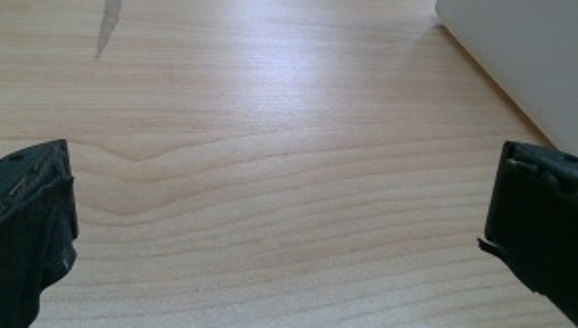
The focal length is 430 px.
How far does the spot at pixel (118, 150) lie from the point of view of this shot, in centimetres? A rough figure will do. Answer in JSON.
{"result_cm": 16}
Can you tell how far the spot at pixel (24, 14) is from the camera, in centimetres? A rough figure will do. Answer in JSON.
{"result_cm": 21}
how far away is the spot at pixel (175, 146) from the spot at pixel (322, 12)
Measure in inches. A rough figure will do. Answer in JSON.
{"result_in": 6}
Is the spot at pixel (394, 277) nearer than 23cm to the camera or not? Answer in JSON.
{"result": true}
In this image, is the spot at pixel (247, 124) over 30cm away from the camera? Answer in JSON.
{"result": false}
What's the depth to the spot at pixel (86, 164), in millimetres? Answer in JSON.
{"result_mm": 151}
